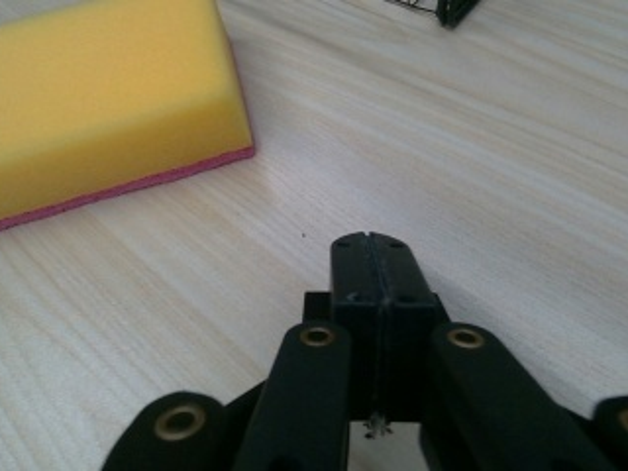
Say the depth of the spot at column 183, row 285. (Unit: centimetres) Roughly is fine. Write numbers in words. fourteen centimetres
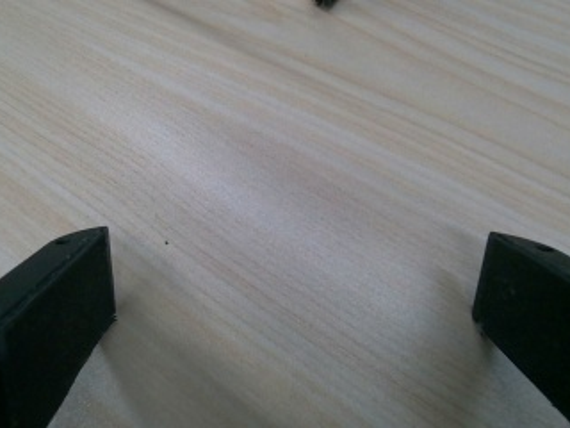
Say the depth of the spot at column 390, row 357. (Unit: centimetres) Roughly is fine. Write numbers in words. ten centimetres
